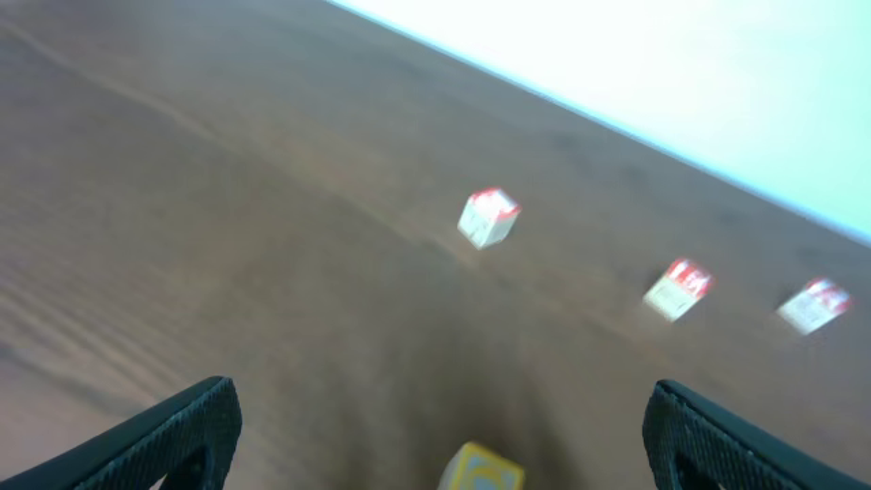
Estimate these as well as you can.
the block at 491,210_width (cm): 4
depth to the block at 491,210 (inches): 13
